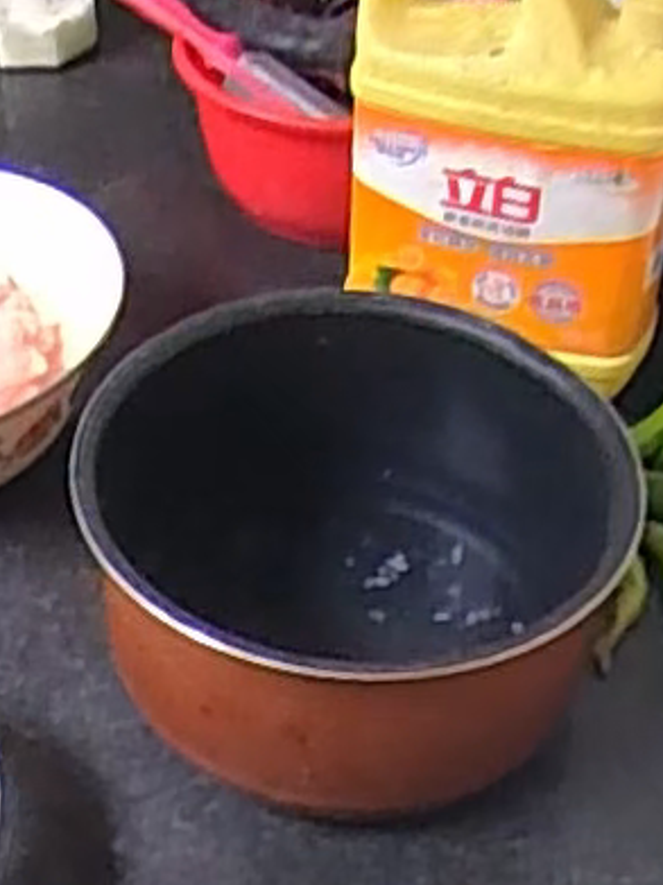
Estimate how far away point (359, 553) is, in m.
0.513
